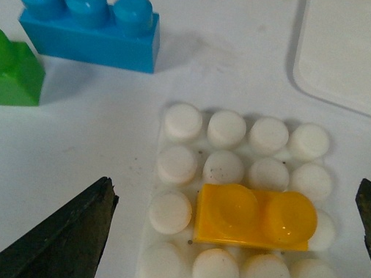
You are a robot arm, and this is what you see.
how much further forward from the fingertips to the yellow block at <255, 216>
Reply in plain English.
The forward offset of the yellow block at <255, 216> from the gripper's fingertips along the gripper's axis is 3.2 cm.

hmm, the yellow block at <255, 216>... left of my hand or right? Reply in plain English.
From the hand's current position, the yellow block at <255, 216> is to the right.

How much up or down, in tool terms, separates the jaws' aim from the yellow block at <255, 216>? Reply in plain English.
Aligning the fingers with the yellow block at <255, 216>, as seen in the wrist camera, takes a vertical move of 4.6 cm down.

